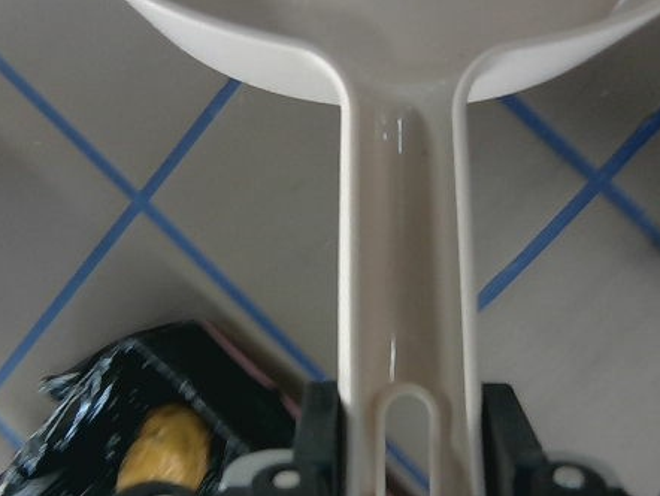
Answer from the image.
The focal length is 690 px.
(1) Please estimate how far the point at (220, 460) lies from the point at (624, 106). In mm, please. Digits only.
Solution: 360
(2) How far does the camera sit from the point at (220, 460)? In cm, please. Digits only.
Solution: 45.8
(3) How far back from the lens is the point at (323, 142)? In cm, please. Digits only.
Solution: 51.3
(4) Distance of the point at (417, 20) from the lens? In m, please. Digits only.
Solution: 0.244
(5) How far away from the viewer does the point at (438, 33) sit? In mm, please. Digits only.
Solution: 243
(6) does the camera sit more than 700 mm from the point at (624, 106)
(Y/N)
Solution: N
